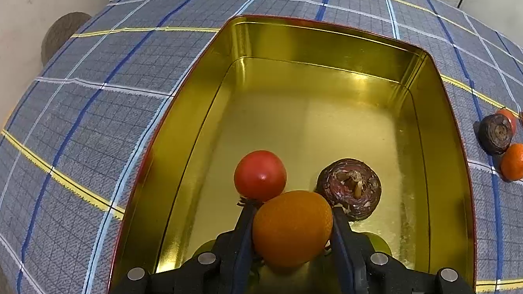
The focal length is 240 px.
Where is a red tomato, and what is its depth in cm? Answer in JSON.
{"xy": [259, 174], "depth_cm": 13.0}
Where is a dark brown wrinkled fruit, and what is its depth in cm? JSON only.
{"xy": [348, 182], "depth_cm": 13.2}
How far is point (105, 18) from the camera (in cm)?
28.9
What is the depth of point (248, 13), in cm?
27.2
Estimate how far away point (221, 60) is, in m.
0.179
